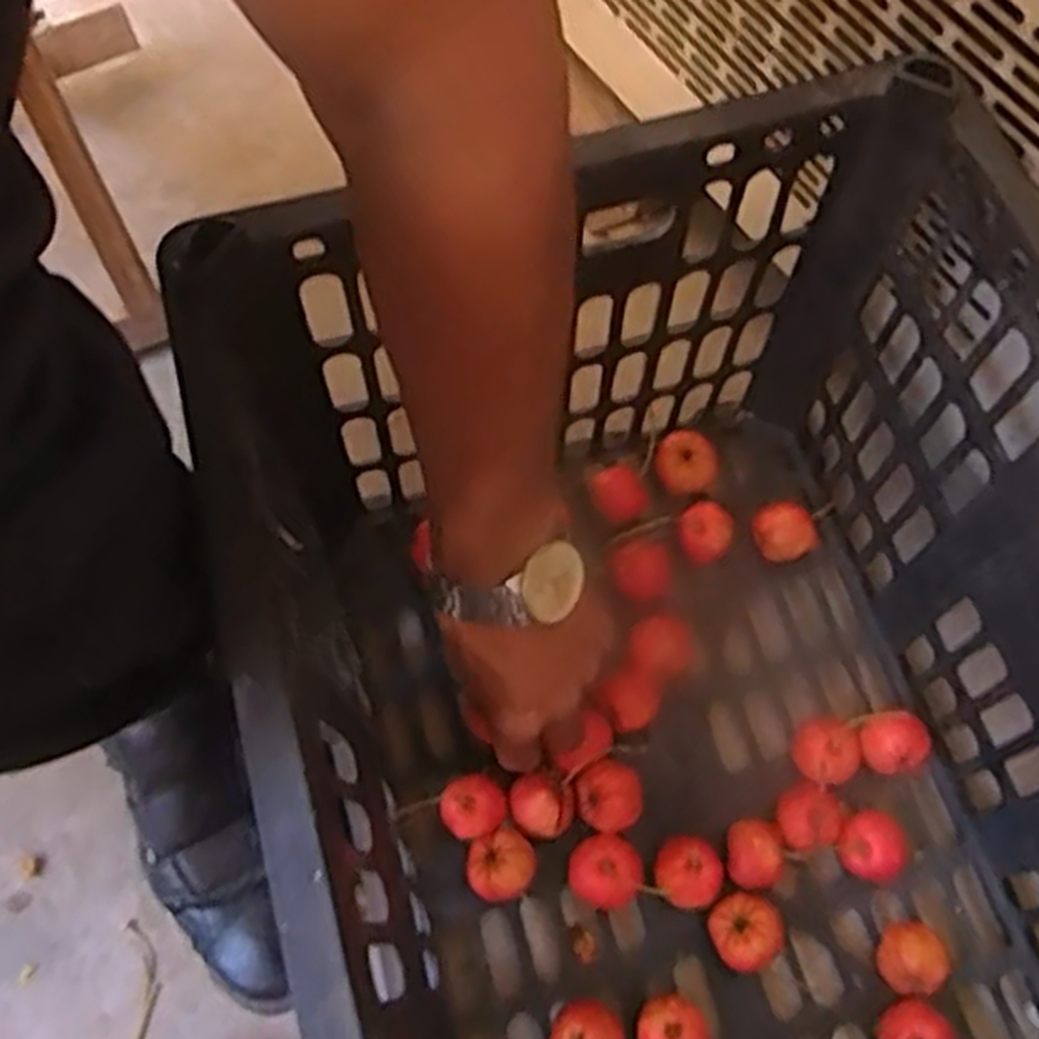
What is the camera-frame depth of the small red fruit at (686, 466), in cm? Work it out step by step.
Edges: (685, 428), (685, 497)
Actual span across the line of sight ≈ 3.9 cm
Span in pixels = 497 - 428 = 69 px
Focal length ≈ 1050 px
Distance from the camera = focal length * actual span / span in pixels = 1050 * 3.9 / 69 = 59.3 cm
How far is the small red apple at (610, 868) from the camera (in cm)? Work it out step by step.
Edges: (605, 834), (606, 911)
Actual span across the line of sight ≈ 4.0 cm
Span in pixels = sqrt((606 - 605)^2 + (911 - 834)^2) = 77 px
Distance from the camera = focal length * actual span / span in pixels = 1050 * 4.0 / 77 = 54.5 cm
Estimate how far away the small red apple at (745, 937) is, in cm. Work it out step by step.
Edges: (744, 891), (744, 974)
Actual span across the line of sight ≈ 4.0 cm
Span in pixels = 974 - 891 = 83 px
Distance from the camera = focal length * actual span / span in pixels = 1050 * 4.0 / 83 = 50.6 cm
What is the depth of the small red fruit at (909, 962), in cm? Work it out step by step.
Edges: (875, 958), (950, 958)
Actual span across the line of sight ≈ 3.7 cm
Span in pixels = 950 - 875 = 75 px
Distance from the camera = focal length * actual span / span in pixels = 1050 * 3.7 / 75 = 51.8 cm
